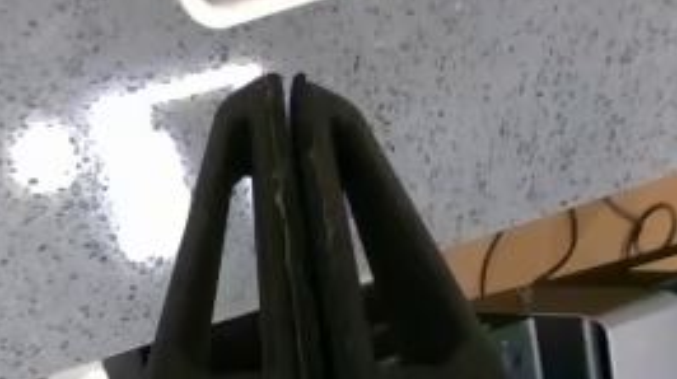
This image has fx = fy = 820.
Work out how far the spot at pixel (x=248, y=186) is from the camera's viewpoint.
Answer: About 34.7 centimeters
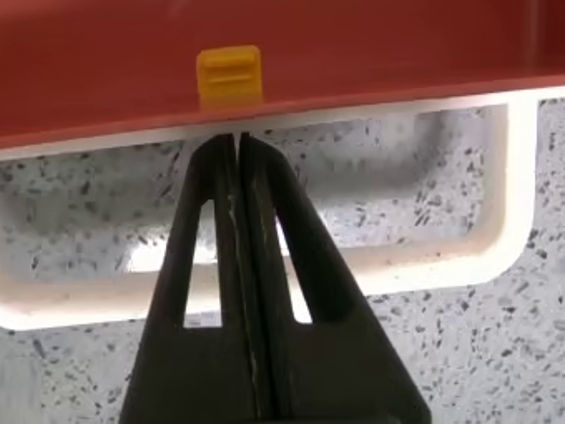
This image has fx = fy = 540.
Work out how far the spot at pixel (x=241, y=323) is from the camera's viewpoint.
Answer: About 8.5 centimeters
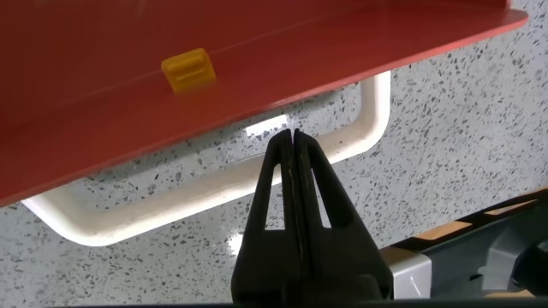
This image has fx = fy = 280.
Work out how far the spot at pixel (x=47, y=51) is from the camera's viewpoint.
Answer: About 10.9 centimeters
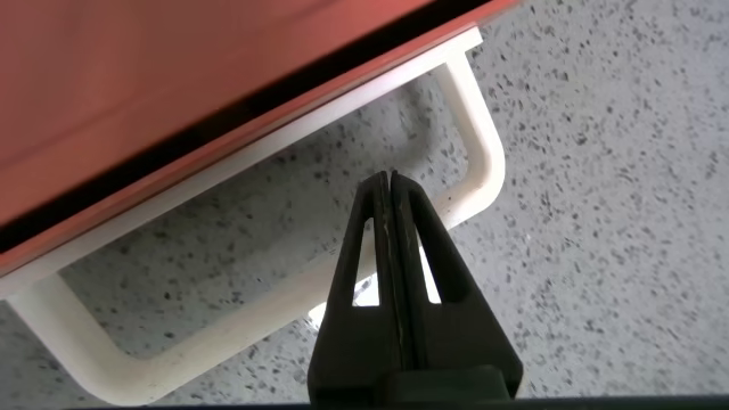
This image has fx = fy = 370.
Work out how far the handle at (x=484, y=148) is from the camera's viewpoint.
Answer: About 12.1 centimeters
